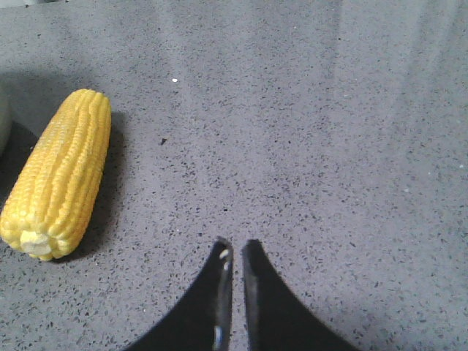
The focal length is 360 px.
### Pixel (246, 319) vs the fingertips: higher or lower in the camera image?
lower

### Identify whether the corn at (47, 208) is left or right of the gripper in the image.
left

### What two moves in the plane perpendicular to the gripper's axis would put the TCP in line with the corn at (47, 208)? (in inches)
4.4 in left, 1.0 in down

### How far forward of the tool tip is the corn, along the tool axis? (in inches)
3.7 in

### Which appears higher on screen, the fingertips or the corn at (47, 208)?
the corn at (47, 208)

